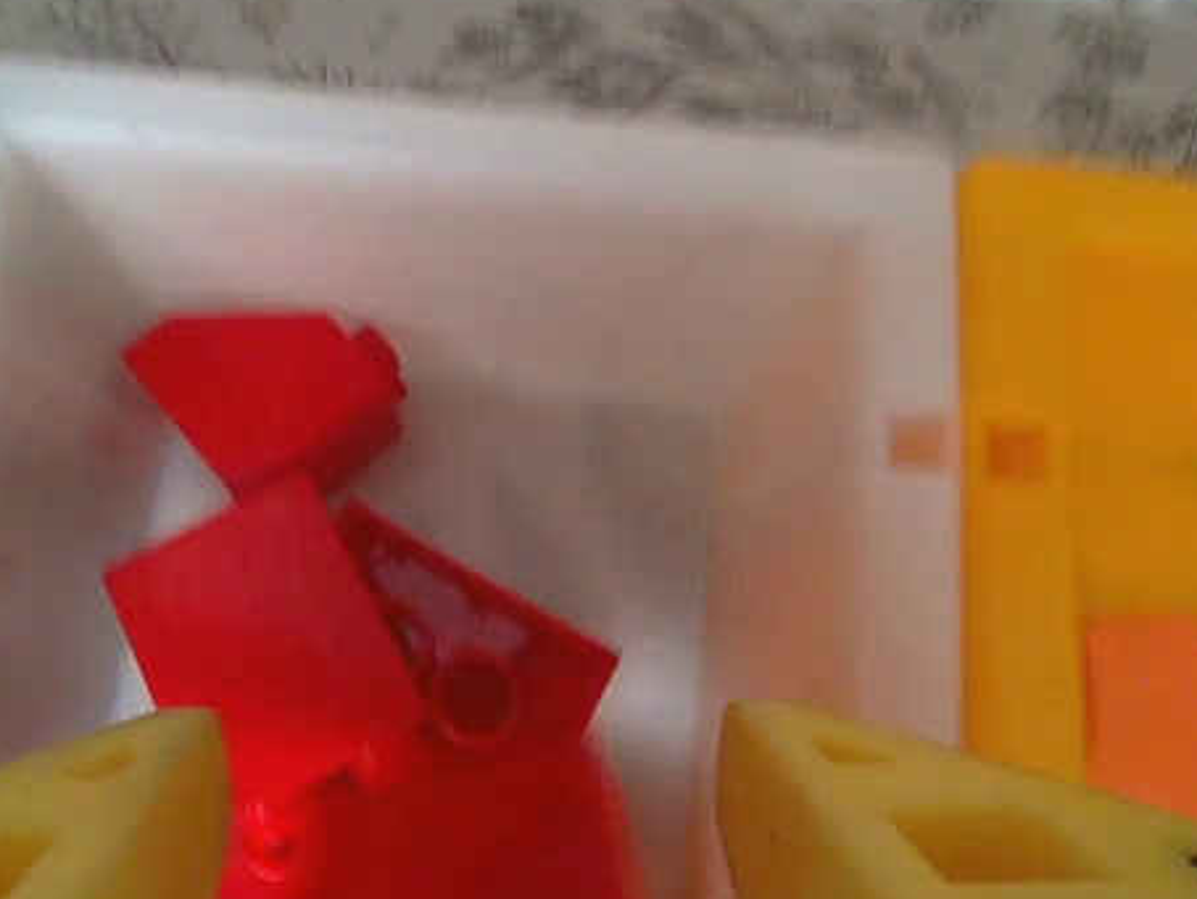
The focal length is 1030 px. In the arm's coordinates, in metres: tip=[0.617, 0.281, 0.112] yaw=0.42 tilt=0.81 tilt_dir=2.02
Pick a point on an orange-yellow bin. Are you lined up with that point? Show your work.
Orange-yellow bin: at (1140, 391)
Where the gripper would land if lowered straight down: (485, 754)
Offset right in the image ≈ 0.100 m
Offset up in the image ≈ 0.048 m
Image right, in the arm's axes = (cos(yaw), sin(yaw)) = (cos(0.42), sin(0.42)) = (0.913, 0.408)
Image up, in the arm's axes = (-sin(yaw), cos(yaw)) = (-0.408, 0.913)
Move = offset right × image right + offset up × image up = 0.100 × (0.913, 0.408) + 0.048 × (-0.408, 0.913) = (0.072, 0.085) m
Target = tip + move = (0.617, 0.281) + (0.072, 0.085) = (0.689, 0.366) m
Length of the move = √(0.072² + 0.085²) = 0.111 m
Lined up (within 0.02 m)? 0.111 ≥ 0.02, so no
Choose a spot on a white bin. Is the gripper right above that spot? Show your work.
White bin: at (744, 415)
Where the gripper would land if lowered straight down: (485, 754)
Offset right in the image ≈ 0.042 m
Offset up in the image ≈ 0.048 m
Image right, in the arm's axes = (cos(yaw), sin(yaw)) = (cos(0.42), sin(0.42)) = (0.913, 0.408)
Image up, in the arm's axes = (-sin(yaw), cos(yaw)) = (-0.408, 0.913)
Move = offset right × image right + offset up × image up = 0.042 × (0.913, 0.408) + 0.048 × (-0.408, 0.913) = (0.019, 0.061) m
Target = tip + move = (0.617, 0.281) + (0.019, 0.061) = (0.636, 0.342) m
Length of the move = √(0.019² + 0.061²) = 0.064 m
Lined up (within 0.02 m)? 0.064 ≥ 0.02, so no
